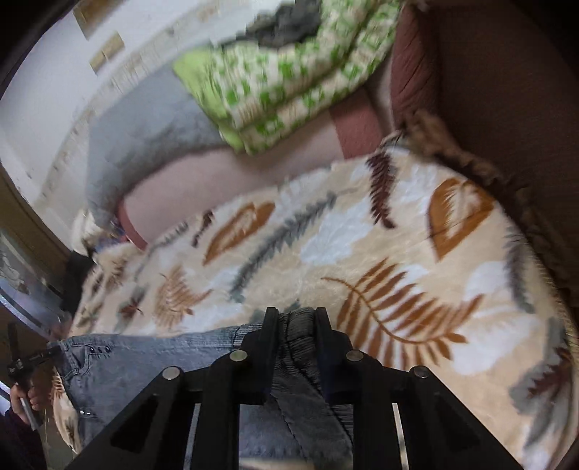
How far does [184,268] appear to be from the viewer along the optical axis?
0.421 m

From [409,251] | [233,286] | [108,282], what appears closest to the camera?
[409,251]

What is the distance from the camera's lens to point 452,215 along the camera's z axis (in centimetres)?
24.9

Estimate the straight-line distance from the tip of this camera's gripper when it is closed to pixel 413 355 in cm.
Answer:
14.5

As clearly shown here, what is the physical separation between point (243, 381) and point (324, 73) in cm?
42.8

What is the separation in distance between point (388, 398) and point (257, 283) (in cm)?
27.9

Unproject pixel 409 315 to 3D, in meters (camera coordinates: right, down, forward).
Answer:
(0.125, 0.065, 0.209)

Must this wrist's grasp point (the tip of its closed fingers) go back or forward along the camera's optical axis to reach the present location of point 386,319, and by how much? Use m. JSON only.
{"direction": "forward", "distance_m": 0.089}

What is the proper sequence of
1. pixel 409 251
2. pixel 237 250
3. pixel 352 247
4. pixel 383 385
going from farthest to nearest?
pixel 237 250 → pixel 352 247 → pixel 409 251 → pixel 383 385

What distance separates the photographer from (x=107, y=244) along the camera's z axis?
2.018 ft

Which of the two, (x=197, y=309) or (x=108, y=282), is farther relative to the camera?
(x=108, y=282)

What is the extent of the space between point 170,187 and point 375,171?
490 millimetres

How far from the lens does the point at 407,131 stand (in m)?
0.363

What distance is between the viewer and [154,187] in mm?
501

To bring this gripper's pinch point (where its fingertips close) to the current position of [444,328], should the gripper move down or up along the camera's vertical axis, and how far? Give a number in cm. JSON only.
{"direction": "down", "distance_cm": 3.9}

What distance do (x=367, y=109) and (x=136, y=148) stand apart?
561mm

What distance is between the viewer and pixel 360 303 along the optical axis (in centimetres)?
24.1

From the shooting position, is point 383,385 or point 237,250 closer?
point 383,385

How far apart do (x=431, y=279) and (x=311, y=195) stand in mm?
268

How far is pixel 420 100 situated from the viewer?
0.337 metres

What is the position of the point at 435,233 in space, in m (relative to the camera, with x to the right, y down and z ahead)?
(0.188, -0.030, 0.251)

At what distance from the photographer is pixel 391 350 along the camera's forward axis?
0.195 meters

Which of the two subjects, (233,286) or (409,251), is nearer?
(409,251)

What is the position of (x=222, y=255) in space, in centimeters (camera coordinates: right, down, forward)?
(-12.9, 0.1, 39.5)

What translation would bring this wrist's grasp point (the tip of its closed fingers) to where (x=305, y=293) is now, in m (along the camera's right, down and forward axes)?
(0.014, 0.011, 0.147)

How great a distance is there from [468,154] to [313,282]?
33.2 centimetres

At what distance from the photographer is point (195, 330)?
309mm
